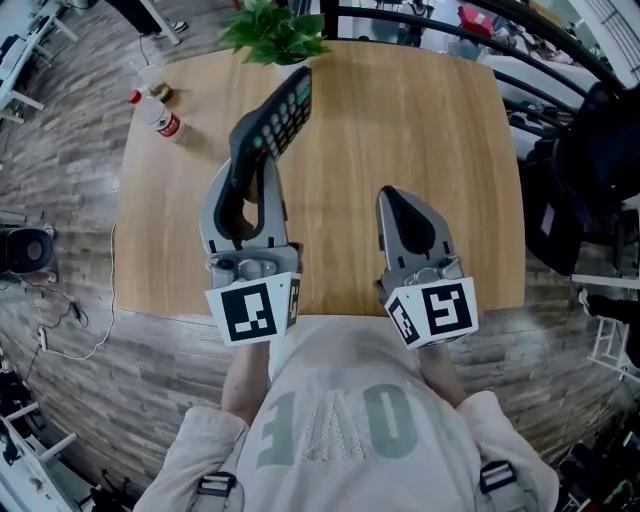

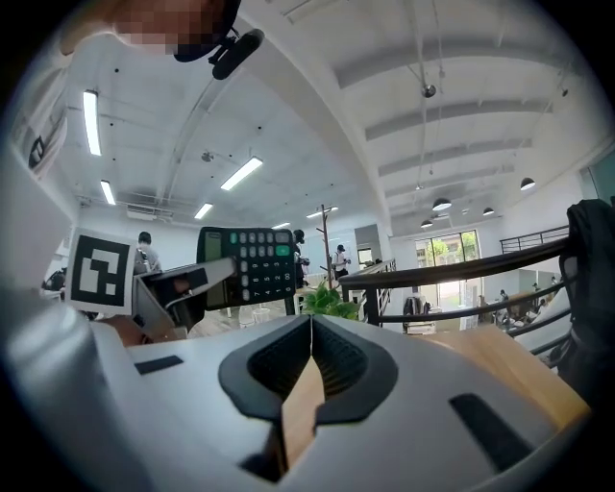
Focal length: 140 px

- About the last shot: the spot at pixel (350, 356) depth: 6.4 centimetres.
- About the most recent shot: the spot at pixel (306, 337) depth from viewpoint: 9.6 centimetres.
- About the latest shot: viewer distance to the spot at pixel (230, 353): 5.3 centimetres.
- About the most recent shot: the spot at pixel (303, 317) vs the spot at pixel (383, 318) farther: The spot at pixel (383, 318).
